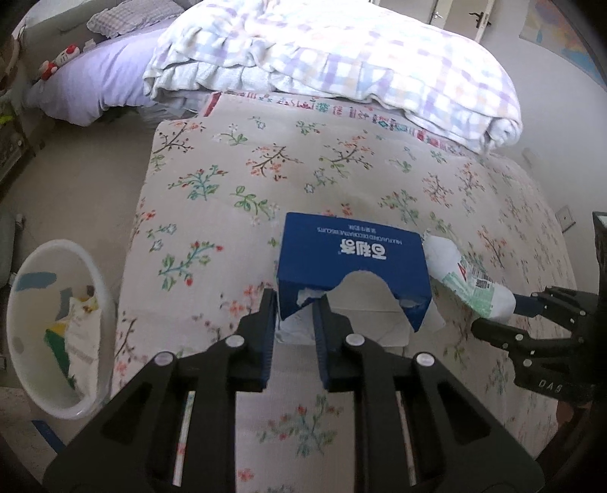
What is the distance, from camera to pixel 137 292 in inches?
5.60

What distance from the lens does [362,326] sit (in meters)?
0.113

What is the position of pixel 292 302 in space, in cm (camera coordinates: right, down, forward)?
(-0.1, 3.1, 11.2)

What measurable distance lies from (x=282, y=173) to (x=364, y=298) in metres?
0.148

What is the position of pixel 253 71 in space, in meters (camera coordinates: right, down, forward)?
(-0.062, -0.255, 0.287)

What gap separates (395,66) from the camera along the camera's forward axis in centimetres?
23.0

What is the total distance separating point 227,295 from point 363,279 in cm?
9.3

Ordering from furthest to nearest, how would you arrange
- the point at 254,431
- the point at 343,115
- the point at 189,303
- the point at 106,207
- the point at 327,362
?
the point at 106,207 > the point at 343,115 > the point at 189,303 > the point at 254,431 > the point at 327,362

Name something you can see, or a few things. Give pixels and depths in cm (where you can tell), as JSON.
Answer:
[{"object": "bottle", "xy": [466, 280], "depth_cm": 14.1}, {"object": "torn blue cardboard box", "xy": [349, 258], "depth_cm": 12.1}, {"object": "white bin", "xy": [57, 325]}, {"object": "folded checked blanket", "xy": [341, 57], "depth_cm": 24.1}, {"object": "lilac pillow", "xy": [87, 87]}, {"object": "flowered bed cover", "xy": [265, 162], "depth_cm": 22.2}]

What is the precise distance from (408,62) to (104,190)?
84.2cm

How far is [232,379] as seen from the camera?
2.45 inches

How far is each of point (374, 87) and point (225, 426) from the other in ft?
1.103

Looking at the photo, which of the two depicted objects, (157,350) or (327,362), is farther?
(157,350)

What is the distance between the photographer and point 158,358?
0.061m

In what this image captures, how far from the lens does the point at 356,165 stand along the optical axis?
0.239 m

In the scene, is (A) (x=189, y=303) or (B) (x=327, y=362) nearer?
(B) (x=327, y=362)

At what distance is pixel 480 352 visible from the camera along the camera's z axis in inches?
5.77

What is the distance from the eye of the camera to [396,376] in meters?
0.062
